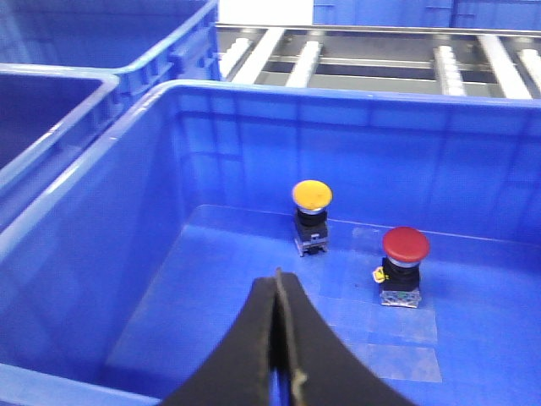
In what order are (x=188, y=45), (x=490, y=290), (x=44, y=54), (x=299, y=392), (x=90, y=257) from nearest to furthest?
(x=299, y=392), (x=90, y=257), (x=490, y=290), (x=188, y=45), (x=44, y=54)

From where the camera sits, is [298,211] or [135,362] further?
[298,211]

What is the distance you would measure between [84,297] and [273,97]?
24.3 cm

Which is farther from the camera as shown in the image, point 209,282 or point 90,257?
point 209,282

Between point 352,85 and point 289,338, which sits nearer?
point 289,338

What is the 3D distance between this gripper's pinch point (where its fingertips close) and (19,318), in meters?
0.22

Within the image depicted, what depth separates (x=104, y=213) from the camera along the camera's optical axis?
1.120 ft

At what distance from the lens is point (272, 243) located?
0.47 metres

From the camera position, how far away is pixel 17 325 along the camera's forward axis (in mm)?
263

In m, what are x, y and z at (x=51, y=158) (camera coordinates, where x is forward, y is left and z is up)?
(0.345, 0.178, 0.028)

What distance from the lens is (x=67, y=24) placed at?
0.77 meters

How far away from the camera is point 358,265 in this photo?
437mm

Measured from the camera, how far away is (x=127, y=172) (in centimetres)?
36.6

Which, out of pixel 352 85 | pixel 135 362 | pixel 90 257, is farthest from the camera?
pixel 352 85

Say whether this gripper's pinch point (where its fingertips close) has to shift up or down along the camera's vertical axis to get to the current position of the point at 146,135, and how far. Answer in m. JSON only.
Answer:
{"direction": "up", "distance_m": 0.086}

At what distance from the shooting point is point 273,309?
0.09 m

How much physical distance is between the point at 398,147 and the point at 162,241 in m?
0.26

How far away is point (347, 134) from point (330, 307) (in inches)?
6.67

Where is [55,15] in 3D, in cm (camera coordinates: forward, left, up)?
(76.8, 38.9, 32.5)

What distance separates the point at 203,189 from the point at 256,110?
0.433 feet

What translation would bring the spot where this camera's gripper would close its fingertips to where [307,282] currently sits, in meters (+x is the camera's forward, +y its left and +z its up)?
(0.311, -0.037, -0.060)

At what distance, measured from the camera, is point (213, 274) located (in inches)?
17.30

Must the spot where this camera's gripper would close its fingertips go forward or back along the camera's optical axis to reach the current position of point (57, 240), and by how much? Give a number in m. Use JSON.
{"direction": "forward", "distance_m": 0.176}

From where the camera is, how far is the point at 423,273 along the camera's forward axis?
424 millimetres

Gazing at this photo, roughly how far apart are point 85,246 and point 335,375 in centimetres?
29.6

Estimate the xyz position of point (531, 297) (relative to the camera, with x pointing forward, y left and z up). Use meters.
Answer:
(0.395, -0.248, -0.098)

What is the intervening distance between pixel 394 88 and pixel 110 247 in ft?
2.71
